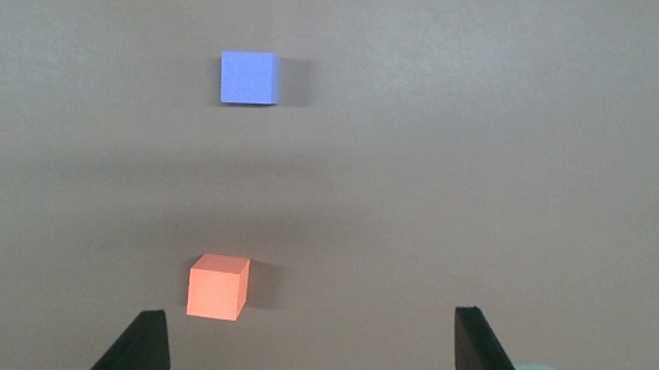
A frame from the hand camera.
The remaining forward travel before the fingers are even with the purple block at (249, 76) is 41.7 cm.
To center the purple block at (249, 76) on the tool axis, the gripper moves 9.5 cm to the left and 8.6 cm up.
